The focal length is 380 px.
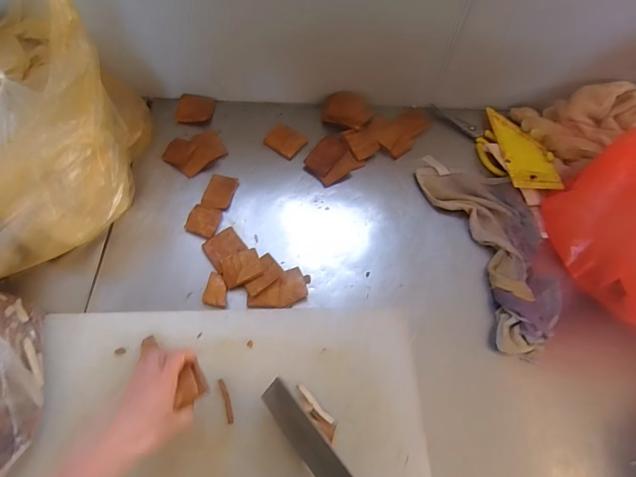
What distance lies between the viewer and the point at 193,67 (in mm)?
730

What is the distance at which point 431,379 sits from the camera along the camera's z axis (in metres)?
0.55

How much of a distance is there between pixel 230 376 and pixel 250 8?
2.159 ft

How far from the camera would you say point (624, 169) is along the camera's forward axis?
555 millimetres

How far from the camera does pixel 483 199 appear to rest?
0.66 m

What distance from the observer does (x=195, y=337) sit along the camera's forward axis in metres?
0.55

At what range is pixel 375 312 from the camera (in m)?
0.58

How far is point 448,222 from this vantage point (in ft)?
2.14

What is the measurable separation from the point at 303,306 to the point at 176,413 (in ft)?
0.78

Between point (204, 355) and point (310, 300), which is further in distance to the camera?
point (310, 300)

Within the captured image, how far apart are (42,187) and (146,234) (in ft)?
0.56

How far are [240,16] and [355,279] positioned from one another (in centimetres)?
53.9

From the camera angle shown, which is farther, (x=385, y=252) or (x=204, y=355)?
(x=385, y=252)

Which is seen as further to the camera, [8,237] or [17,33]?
[17,33]

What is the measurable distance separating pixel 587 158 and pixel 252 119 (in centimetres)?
57.7

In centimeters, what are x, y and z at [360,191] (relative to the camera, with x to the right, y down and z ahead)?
(7.2, -8.2, 68.0)

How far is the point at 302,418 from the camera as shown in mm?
424

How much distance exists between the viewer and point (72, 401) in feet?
1.62

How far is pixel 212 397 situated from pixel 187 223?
281 mm

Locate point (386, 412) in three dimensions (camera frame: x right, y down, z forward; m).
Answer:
(0.087, 0.229, 0.517)

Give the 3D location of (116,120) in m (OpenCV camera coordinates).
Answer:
(-0.321, -0.187, 0.581)
